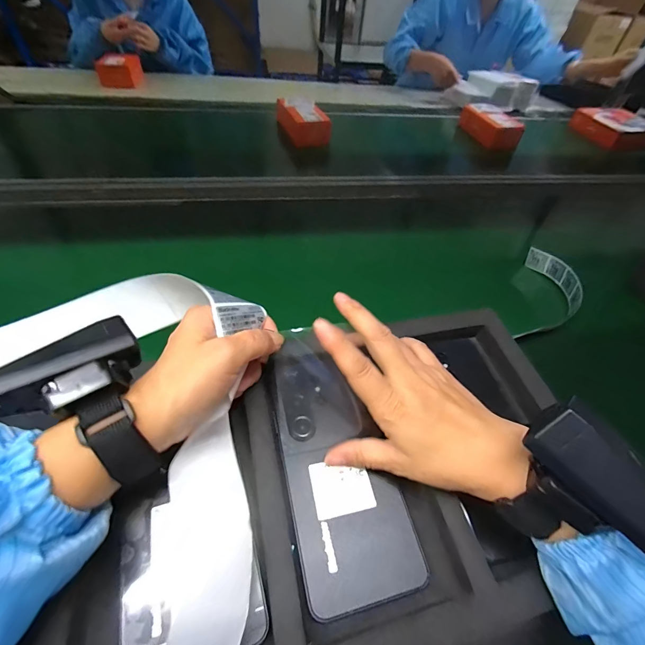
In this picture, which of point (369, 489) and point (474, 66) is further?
point (474, 66)

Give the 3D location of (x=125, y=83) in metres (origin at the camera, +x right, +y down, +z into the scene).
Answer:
(-0.615, -0.745, 1.075)

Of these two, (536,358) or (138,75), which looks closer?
(536,358)

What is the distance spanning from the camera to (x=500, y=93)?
1158 mm

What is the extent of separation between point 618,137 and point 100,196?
4.612 ft

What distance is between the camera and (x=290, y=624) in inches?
7.33

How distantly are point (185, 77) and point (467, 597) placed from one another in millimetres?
1597

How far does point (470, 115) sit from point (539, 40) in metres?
0.556

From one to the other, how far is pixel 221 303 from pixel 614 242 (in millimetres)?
990

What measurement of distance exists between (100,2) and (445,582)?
176.8cm

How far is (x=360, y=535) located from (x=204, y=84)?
1515 millimetres

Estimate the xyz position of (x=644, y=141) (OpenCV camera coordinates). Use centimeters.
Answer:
(102.7, -57.8, 109.6)

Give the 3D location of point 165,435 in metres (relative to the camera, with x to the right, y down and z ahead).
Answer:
(-0.092, 0.066, 0.201)

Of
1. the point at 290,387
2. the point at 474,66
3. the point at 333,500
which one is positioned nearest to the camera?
the point at 333,500

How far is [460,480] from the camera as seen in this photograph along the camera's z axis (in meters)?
0.211

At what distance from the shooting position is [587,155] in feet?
3.617

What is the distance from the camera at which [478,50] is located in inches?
49.44

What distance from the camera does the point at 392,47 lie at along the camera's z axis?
1224 millimetres

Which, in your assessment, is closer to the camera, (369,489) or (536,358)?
(369,489)

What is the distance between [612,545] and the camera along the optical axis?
173 mm

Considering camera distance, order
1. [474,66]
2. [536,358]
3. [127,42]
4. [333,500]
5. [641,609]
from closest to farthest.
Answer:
[641,609] < [333,500] < [536,358] < [127,42] < [474,66]

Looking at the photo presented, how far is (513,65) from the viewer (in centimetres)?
128.8

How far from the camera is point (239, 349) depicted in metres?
0.209
